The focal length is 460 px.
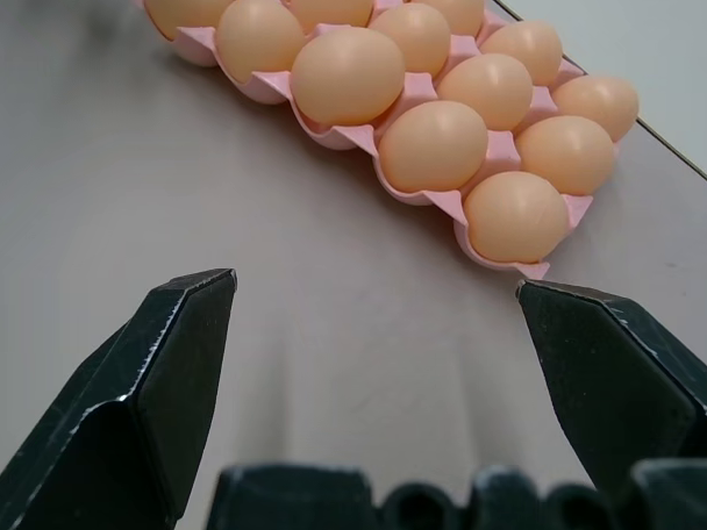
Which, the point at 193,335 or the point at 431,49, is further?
the point at 431,49

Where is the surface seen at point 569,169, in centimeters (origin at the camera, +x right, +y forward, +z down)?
(9.2, 19.6, -4.1)

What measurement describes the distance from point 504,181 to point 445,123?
0.032 meters

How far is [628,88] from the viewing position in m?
0.220

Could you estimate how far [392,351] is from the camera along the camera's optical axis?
0.178 m

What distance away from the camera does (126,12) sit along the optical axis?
0.249 m

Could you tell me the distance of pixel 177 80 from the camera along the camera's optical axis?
0.762 feet

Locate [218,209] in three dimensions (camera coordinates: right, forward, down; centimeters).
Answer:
(-5.9, 19.7, -2.4)

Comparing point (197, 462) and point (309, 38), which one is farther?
point (309, 38)

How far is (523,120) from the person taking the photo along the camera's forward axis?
21.4 cm

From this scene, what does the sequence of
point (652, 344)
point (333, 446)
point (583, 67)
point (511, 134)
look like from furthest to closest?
point (583, 67)
point (511, 134)
point (333, 446)
point (652, 344)

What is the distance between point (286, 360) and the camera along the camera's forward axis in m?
0.168

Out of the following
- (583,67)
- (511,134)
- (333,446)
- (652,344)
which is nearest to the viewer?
(652,344)

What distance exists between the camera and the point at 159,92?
8.91 inches

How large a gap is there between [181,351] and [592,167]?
18.9 centimetres

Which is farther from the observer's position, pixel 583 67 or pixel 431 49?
pixel 583 67

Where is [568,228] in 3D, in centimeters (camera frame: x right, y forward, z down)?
(8.6, 18.5, -1.5)

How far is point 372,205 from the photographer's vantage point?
0.700 ft

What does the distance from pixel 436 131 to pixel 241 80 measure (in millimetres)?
92

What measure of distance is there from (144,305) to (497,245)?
0.141 meters

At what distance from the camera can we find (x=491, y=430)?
16.9 cm

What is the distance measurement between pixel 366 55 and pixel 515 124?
77 millimetres

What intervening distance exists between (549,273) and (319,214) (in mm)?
108
